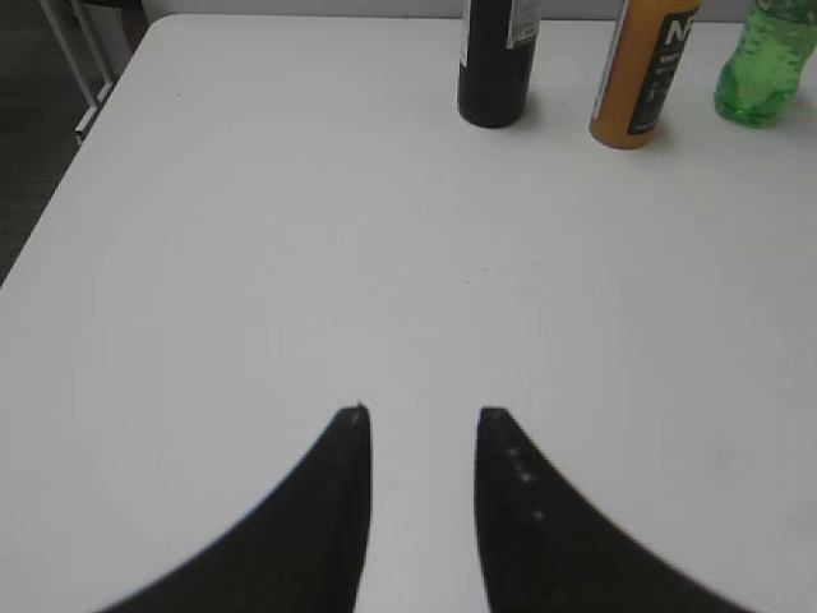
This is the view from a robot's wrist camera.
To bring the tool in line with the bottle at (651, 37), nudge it right.
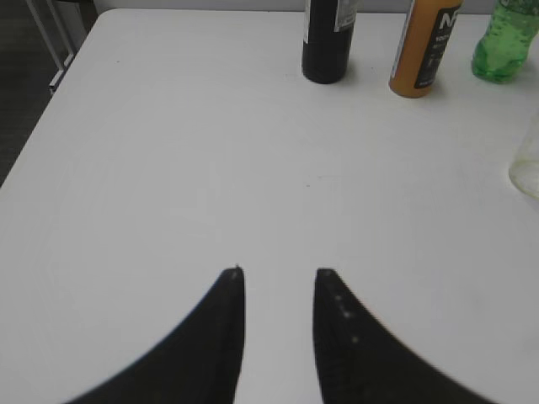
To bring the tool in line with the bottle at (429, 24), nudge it right.
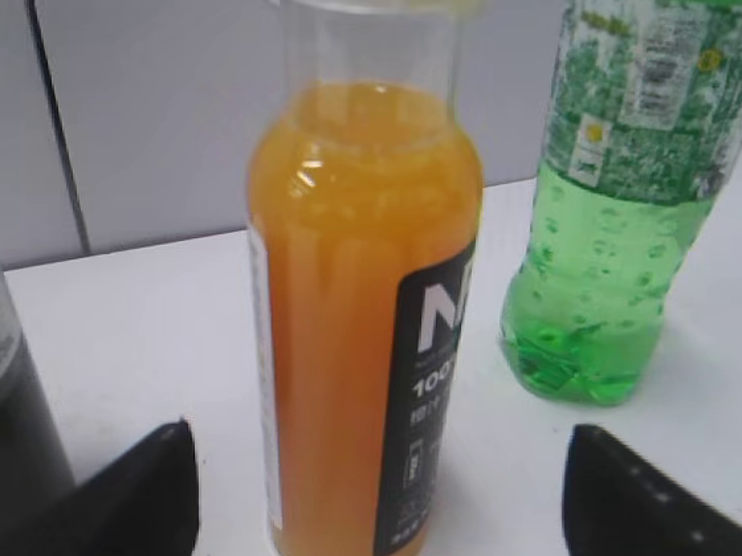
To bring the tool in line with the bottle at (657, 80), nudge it right.
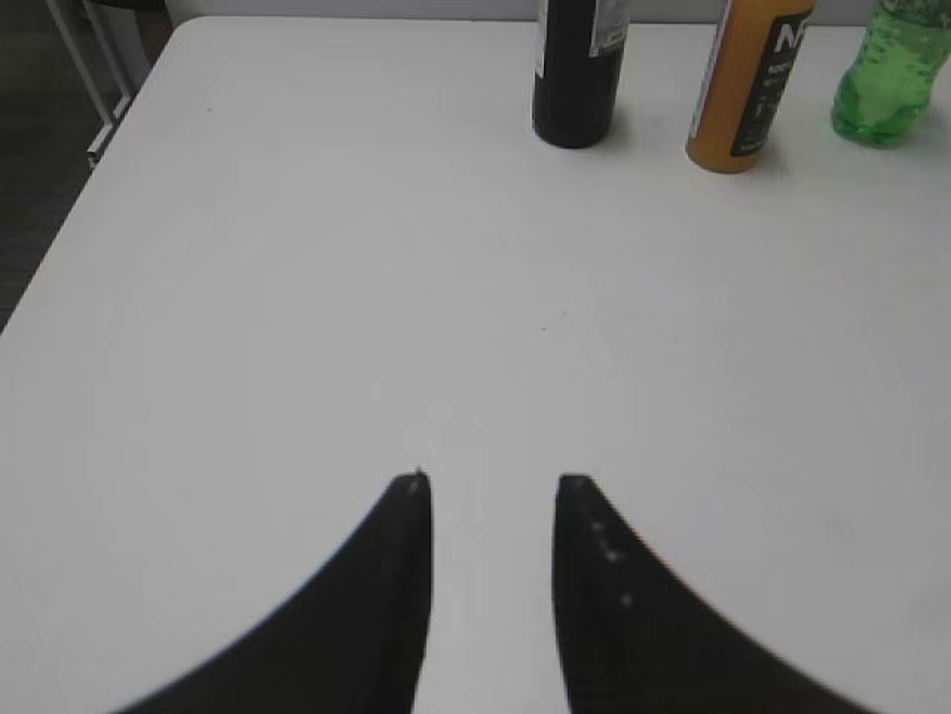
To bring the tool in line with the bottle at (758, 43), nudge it right.
